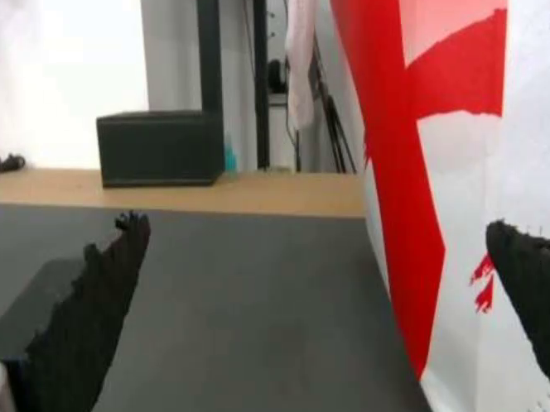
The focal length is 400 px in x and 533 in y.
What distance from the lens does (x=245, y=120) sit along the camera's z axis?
1482 millimetres

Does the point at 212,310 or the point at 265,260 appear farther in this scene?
the point at 265,260

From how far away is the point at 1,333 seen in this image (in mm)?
80

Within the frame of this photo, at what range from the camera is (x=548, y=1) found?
0.556ft

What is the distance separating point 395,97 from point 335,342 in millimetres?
178

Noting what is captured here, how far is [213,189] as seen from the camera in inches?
28.58

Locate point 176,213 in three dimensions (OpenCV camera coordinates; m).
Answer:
(-0.151, 0.009, 0.614)

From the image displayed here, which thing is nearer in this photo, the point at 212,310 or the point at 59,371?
the point at 59,371

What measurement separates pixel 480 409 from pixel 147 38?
2.747 ft

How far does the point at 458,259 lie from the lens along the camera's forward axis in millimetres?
195

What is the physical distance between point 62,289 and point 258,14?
141.4 centimetres

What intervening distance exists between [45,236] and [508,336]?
22.04 inches

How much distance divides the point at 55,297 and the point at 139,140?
668 millimetres

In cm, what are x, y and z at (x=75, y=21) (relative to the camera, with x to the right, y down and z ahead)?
(-42.1, -29.1, 86.7)

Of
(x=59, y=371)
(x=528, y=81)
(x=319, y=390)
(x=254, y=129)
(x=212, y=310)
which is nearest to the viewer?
(x=59, y=371)

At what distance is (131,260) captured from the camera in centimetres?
11.8

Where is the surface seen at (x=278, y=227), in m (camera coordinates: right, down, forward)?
(0.004, 0.022, 0.558)

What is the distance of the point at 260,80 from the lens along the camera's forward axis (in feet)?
4.78

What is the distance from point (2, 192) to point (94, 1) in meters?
0.34

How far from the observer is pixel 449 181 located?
192mm

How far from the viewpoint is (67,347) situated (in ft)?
0.28

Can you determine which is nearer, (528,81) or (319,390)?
(528,81)

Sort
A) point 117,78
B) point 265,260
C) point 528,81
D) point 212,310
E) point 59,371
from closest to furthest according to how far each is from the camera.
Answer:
point 59,371, point 528,81, point 212,310, point 265,260, point 117,78
